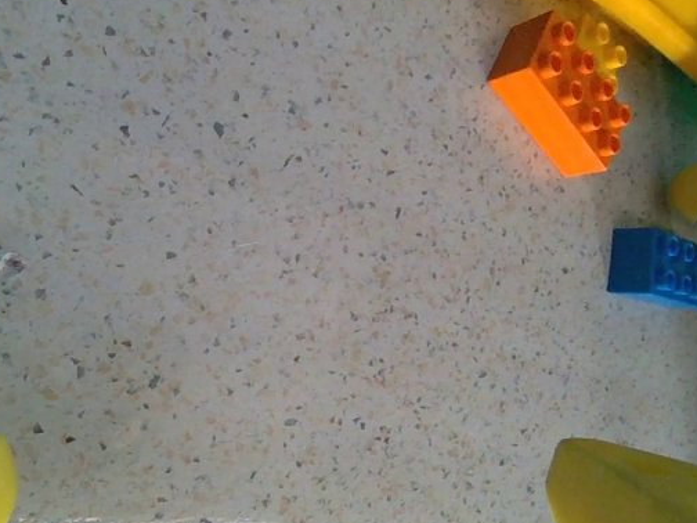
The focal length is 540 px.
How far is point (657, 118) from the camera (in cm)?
28.7
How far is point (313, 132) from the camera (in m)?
0.17
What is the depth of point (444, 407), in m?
0.20
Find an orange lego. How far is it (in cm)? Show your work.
Pixel: (544, 76)
Edge pixels: (512, 30), (613, 154)
Span in pixels = sqrt((613 - 512)^2 + (154 - 30)^2) = 160 px
Actual span: about 6.6 cm
Depth = focal length * actual span / span in pixels = 540 * 6.6 / 160 = 22.3 cm
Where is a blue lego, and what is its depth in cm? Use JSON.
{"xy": [657, 267], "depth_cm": 24.8}
